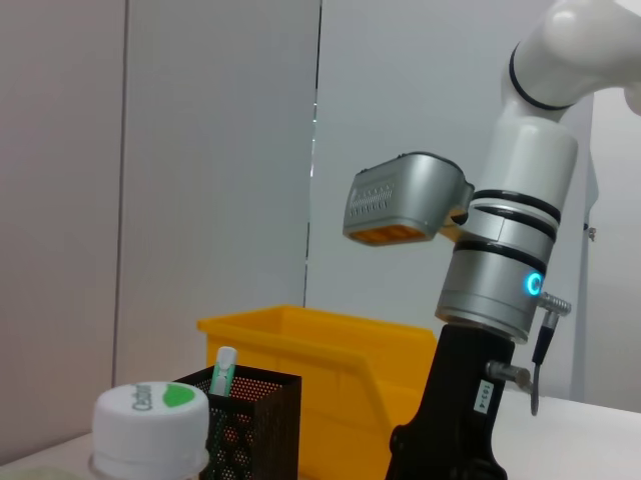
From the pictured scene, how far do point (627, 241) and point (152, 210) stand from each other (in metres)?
1.633

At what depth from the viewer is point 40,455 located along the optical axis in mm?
551

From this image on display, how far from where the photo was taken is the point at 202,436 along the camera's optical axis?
179mm

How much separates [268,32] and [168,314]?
41.1cm

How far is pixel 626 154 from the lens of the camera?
1851 millimetres

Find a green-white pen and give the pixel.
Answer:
(221, 371)

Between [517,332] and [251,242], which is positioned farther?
[251,242]

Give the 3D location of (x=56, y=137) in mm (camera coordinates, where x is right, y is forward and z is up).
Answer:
(-231, 553, 95)

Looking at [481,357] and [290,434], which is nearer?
[481,357]

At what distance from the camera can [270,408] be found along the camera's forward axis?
40.2 centimetres

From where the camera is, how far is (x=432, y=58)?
35.38 inches

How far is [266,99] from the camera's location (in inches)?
33.32

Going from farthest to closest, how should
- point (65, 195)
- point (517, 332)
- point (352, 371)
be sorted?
point (65, 195) > point (352, 371) > point (517, 332)

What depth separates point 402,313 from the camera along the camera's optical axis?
930 mm

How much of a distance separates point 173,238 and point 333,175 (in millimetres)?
344

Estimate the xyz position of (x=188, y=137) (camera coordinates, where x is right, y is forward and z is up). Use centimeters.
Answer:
(-14.5, 70.9, 12.3)

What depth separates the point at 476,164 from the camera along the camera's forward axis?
879 mm

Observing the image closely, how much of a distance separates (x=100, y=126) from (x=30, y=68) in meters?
0.085
